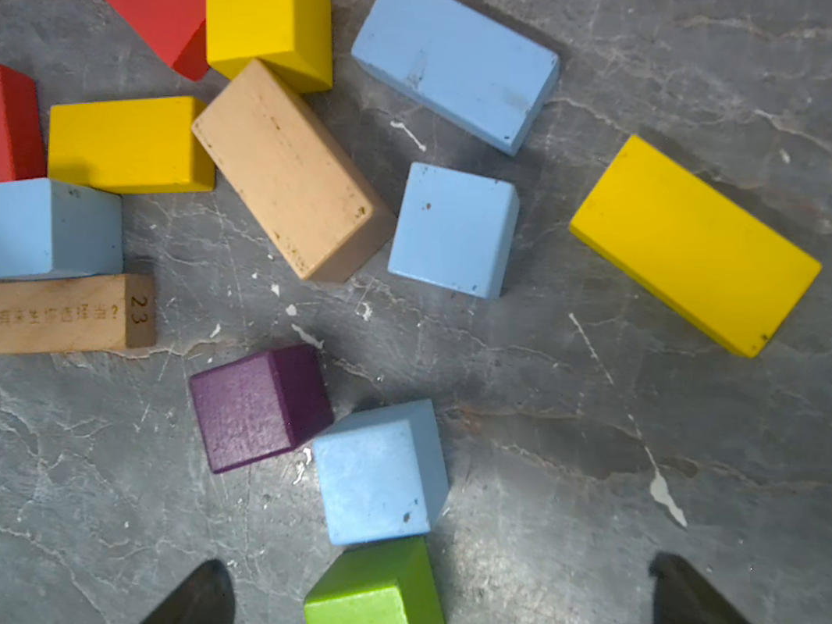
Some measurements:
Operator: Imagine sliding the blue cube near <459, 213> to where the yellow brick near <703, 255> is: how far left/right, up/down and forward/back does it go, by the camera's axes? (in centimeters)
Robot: right 6.8cm / down 1.1cm / forward 0.1cm
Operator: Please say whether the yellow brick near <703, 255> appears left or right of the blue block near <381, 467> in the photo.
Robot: right
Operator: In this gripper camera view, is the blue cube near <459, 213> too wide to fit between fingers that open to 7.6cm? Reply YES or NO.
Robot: NO
